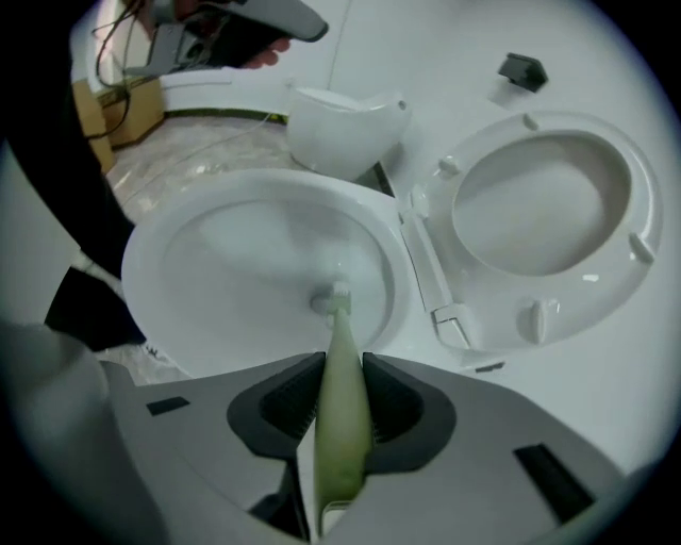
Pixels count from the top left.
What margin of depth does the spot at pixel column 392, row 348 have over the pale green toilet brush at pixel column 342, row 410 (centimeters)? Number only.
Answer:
12.3
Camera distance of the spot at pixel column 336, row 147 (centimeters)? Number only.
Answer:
75.9
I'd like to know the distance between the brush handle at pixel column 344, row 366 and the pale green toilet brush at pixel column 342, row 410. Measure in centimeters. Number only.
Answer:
3.2
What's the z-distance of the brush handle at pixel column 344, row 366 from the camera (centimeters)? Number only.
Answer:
10.0
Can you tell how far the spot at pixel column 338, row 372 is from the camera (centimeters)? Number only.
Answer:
9.6
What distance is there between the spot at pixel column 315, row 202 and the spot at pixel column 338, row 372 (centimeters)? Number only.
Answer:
28.6
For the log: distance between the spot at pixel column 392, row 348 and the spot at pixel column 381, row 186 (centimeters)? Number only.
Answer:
125.1
